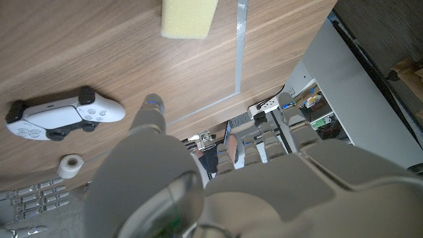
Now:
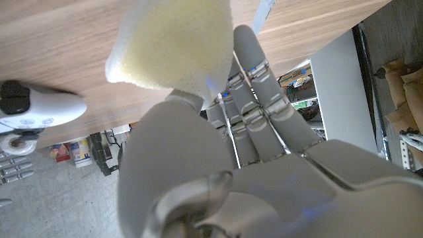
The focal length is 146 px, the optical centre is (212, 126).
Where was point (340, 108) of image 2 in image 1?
[362, 117]
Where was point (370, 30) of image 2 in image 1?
[365, 42]
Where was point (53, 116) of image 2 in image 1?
[106, 110]
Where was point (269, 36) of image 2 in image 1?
[255, 36]
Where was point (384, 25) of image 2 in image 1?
[377, 35]
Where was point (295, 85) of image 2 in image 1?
[307, 106]
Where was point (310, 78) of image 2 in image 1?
[320, 96]
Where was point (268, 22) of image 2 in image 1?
[249, 22]
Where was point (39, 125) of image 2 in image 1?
[97, 117]
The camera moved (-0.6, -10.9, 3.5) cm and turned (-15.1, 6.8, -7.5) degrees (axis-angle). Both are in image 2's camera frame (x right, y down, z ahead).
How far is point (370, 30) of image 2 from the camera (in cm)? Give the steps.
Match in image 1: (365, 42)
Lens distortion: small, but non-square pixels can throw off triangulation
Depth by eye ≈ 123.6 cm
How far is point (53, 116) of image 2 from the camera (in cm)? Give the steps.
Match in image 1: (106, 110)
Lens distortion: small
Corrected for the turn = (106, 110) rotated by (15.1, -6.8, 7.5) degrees = (72, 47)
Disparity in y = 47 − 116 = -69 px
Pixels from centre = 47 − 126 = -79 px
Depth = (focal length × move down − pixels from centre × move ahead) / disparity = (146 × (-10.9) − (-79) × 3.5) / (-69) = (-1591.4 − (-276.5)) / (-69) = -1314.9 / (-69) = 19.1 cm
